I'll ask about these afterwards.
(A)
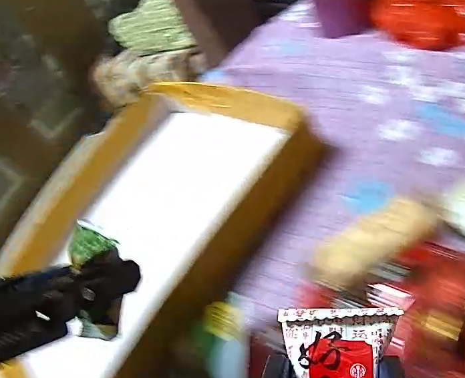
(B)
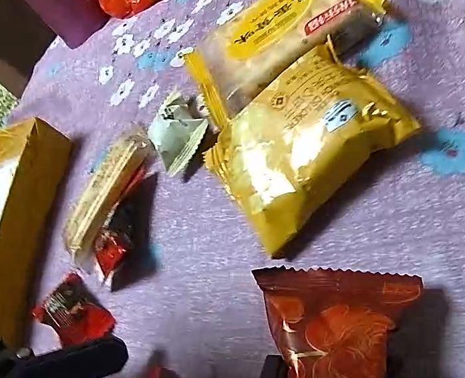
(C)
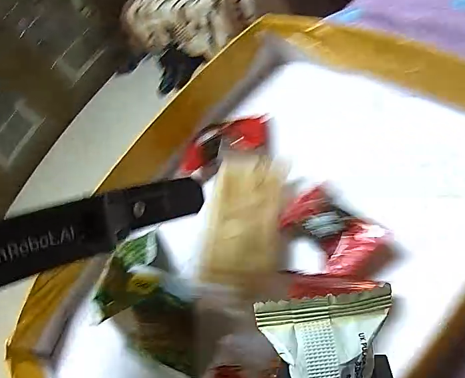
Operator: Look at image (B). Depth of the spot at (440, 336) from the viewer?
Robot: 10.9 cm.
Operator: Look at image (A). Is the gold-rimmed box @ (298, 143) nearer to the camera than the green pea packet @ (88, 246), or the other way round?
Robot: The green pea packet.
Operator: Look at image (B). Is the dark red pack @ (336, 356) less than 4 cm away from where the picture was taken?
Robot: No.
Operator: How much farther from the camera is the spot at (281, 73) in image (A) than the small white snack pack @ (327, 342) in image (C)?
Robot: 30.1 cm.
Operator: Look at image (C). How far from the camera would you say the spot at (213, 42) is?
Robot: 177.8 cm.
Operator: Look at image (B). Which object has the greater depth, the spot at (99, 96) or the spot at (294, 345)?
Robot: The spot at (99, 96).
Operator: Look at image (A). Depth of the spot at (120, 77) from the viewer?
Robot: 224.3 cm.
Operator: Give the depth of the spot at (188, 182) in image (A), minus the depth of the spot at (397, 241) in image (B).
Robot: 23.5 cm.
